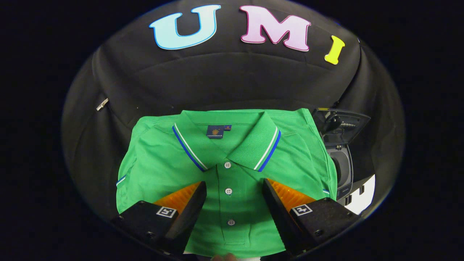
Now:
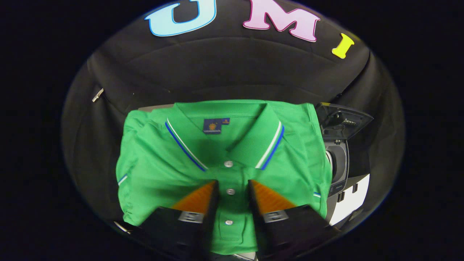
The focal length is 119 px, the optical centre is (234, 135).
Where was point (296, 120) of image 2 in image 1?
[294, 123]
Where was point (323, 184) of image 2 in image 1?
[330, 181]
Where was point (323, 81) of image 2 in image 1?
[319, 90]
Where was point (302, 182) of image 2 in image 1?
[309, 179]
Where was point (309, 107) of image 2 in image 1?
[305, 112]
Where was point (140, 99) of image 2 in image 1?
[143, 113]
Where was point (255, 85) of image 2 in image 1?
[254, 99]
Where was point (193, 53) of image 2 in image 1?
[196, 68]
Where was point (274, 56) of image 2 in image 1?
[271, 69]
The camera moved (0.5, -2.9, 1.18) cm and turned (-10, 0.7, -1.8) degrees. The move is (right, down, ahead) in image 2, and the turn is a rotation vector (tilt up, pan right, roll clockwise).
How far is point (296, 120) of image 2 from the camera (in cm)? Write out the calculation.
Match in image 1: (294, 123)
Lens distortion: too large to triangulate
Depth ≈ 23.2 cm
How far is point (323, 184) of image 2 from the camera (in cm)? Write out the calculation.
Match in image 1: (330, 181)
Lens distortion: too large to triangulate
Depth ≈ 16.6 cm
